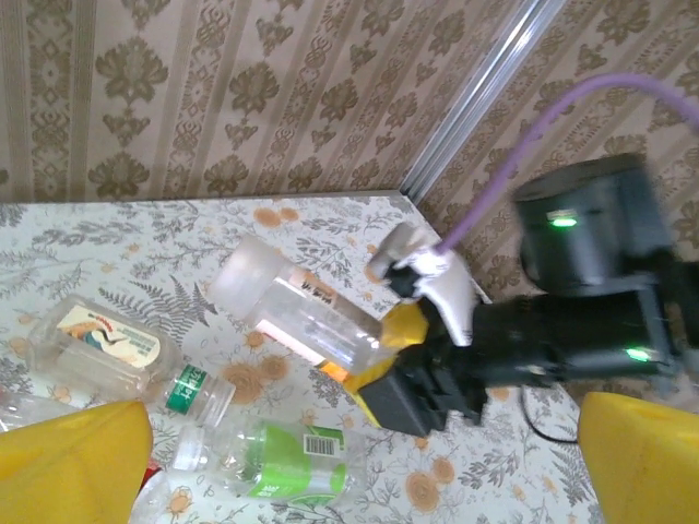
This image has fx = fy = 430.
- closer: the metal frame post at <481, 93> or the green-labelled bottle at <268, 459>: green-labelled bottle
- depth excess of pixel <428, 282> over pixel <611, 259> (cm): 4.1
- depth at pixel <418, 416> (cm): 27.9
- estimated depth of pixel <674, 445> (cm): 6.6
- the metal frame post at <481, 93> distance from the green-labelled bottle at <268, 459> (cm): 69.3
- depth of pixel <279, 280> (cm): 30.7
